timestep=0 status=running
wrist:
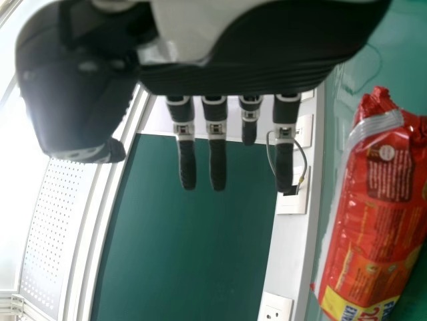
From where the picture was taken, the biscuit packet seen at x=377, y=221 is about 0.101 m away.
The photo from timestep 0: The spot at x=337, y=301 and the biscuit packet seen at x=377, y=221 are 0.058 m apart.
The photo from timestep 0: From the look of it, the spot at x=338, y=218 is 0.123 m from the camera.
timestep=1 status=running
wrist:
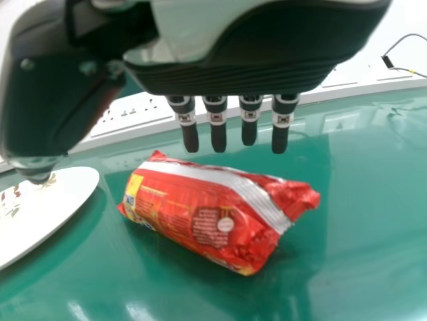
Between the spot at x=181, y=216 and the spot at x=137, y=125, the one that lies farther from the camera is the spot at x=137, y=125.
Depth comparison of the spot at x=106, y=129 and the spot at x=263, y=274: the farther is the spot at x=106, y=129.
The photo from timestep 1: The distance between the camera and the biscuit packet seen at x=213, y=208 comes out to 0.129 m.
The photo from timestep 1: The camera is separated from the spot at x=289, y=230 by 0.169 m.
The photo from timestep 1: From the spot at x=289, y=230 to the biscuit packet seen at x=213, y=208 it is 0.068 m.
